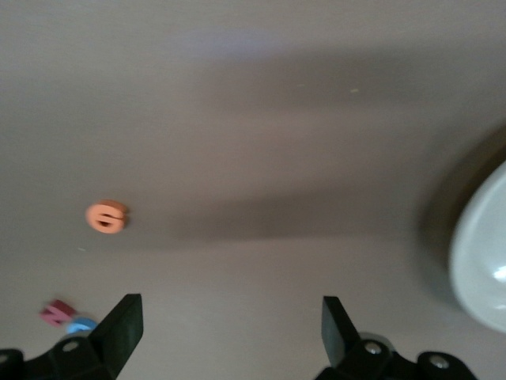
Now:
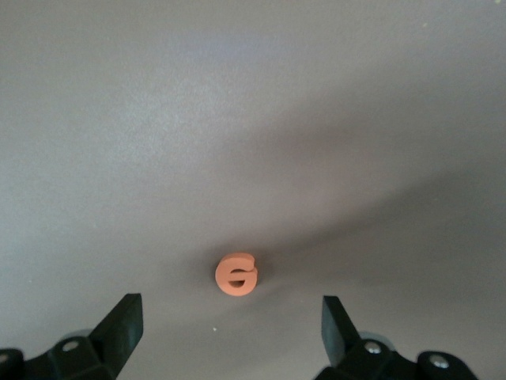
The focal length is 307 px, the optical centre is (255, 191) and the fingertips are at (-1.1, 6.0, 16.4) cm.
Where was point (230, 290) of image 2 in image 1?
[97, 227]
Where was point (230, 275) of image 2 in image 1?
[99, 216]
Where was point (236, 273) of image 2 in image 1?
[105, 216]
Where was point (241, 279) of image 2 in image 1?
[108, 222]
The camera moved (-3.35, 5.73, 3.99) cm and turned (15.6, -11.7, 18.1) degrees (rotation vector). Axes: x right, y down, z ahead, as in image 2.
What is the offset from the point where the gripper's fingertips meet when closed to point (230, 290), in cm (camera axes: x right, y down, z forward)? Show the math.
In image 1: (97, 227)
Lens distortion: small
Without the rotation = (97, 227) rotated by (-15.6, 11.7, -18.1) degrees = (191, 349)
Disparity in y = 349 - 290 = 59 px
Pixels from centre = 349 - 191 = 158 px
Depth = (focal length * move down - pixels from centre * move ahead) / disparity = (307 * 5.73 - 158 * 3.99) / 59 = (1759.11 - 630.42) / 59 = 1128.69 / 59 = 19.1 cm
Right of the camera = (x - centre x) * depth / focal length = (230 - 255) * 19.1 / 307 = -1.6 cm
Down from the camera = (y - centre y) * depth / focal length = (290 - 191) * 19.1 / 307 = 6.2 cm
Offset = (right, down, depth) - fingertips = (-1.6, 6.2, 19.1) - (-1.1, 6.0, 16.4) = (-0.5, 0.2, 2.7) cm
If I closed now, would that point be between the fingertips? no
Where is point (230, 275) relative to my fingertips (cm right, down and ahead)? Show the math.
In image 1: (99, 216)
Lens distortion: small
Without the rotation = (99, 216) rotated by (-15.6, 11.7, -18.1) degrees = (190, 337)
Disparity in y = 337 - 275 = 62 px
Pixels from centre = 337 - 191 = 146 px
Depth = (focal length * move down - pixels from centre * move ahead) / disparity = (307 * 5.73 - 146 * 3.99) / 62 = (1759.11 - 582.54) / 62 = 1176.57 / 62 = 19.0 cm
Right of the camera = (x - centre x) * depth / focal length = (230 - 255) * 19.0 / 307 = -1.5 cm
Down from the camera = (y - centre y) * depth / focal length = (275 - 191) * 19.0 / 307 = 5.2 cm
Offset = (right, down, depth) - fingertips = (-1.5, 5.2, 19.0) - (-1.1, 6.0, 16.4) = (-0.4, -0.8, 2.6) cm
If I closed now, would that point be between the fingertips? no
